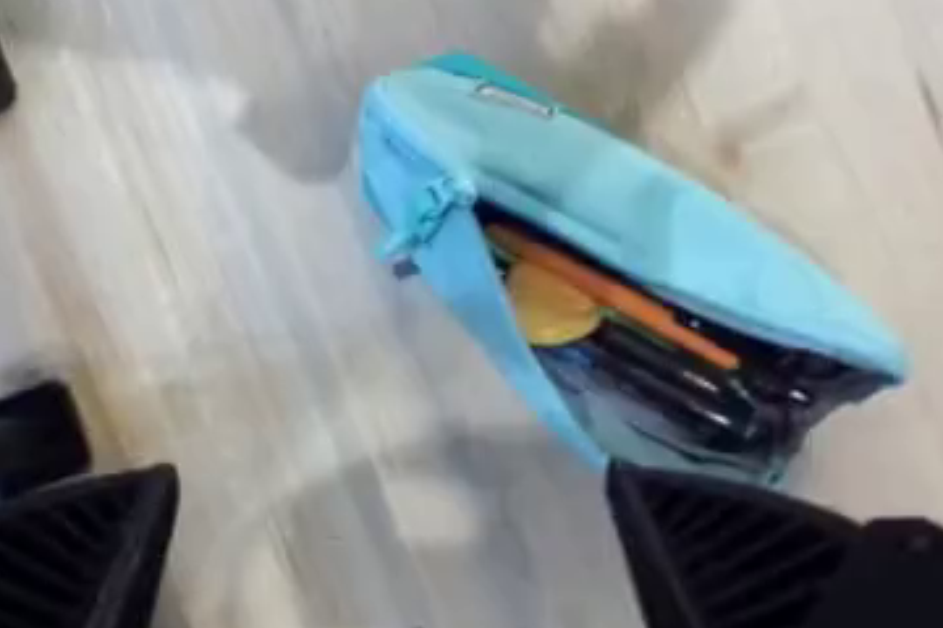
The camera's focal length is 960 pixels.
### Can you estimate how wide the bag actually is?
Around 10.4cm

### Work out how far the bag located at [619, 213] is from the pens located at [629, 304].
Around 4.3cm

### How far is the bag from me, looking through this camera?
Around 35.2cm

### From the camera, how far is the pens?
Around 38.1cm

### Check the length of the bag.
Around 22.1cm

